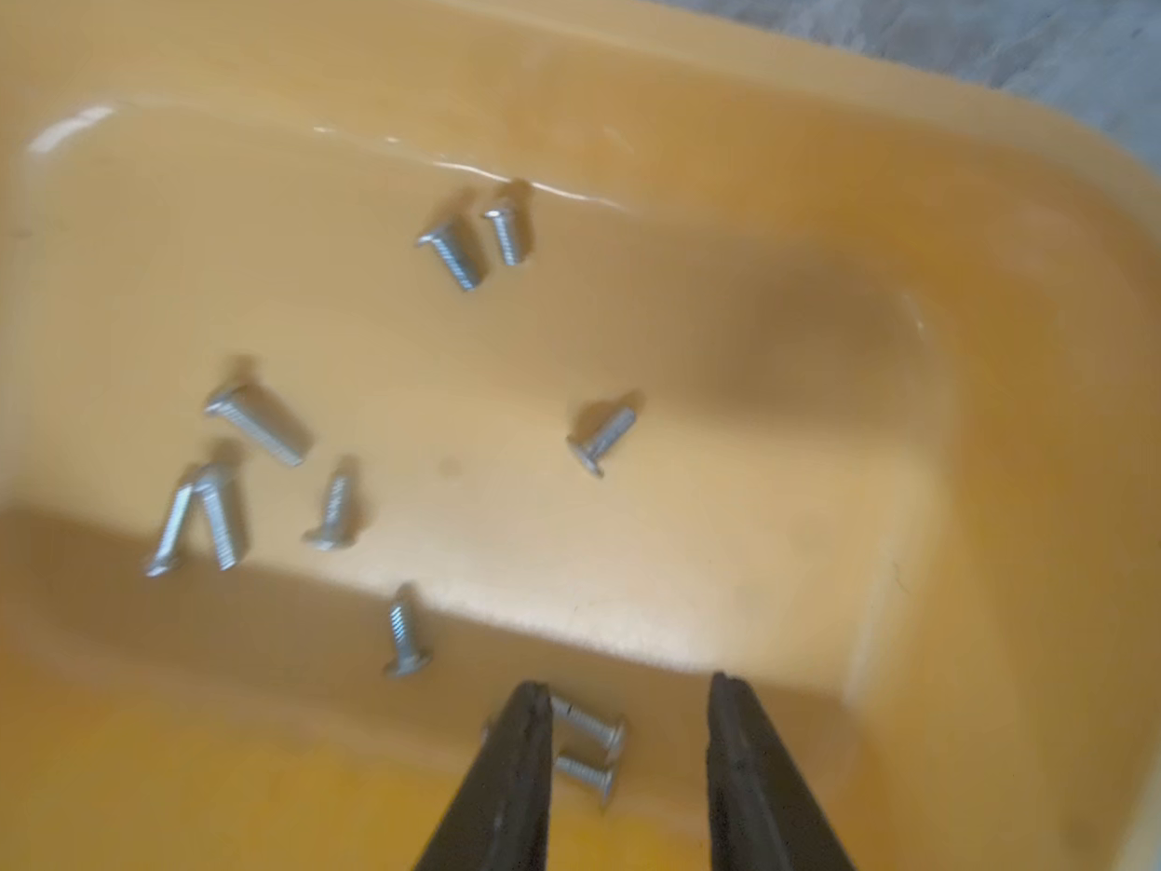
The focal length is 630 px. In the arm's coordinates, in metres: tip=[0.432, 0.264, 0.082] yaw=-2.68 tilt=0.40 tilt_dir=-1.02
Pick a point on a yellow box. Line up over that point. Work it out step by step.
Yellow box: pixel (1071, 494)
Going straight down, the gripper lands at: (642, 556)
Gap right in the image ≈ 0.071 m
Gap up in the image ≈ 0.028 m
Image right, in the arm's axes = (cos(yaw), sin(yaw)) = (cos(-2.68), sin(-2.68)) = (-0.895, -0.445)
Image up, in the arm's axes = (-sin(yaw), cos(yaw)) = (0.445, -0.895)
Move = gap right × image right + gap up × image up = 0.071 × (-0.895, -0.445) + 0.028 × (0.445, -0.895) = (-0.051, -0.057) m
Goal = tip + move = (0.432, 0.264) + (-0.051, -0.057) = (0.381, 0.207) m
Distance to move = √((-0.051)² + (-0.057)²) = 0.076 m
Already lined up (within 0.02 m)? 0.076 ≥ 0.02, so no
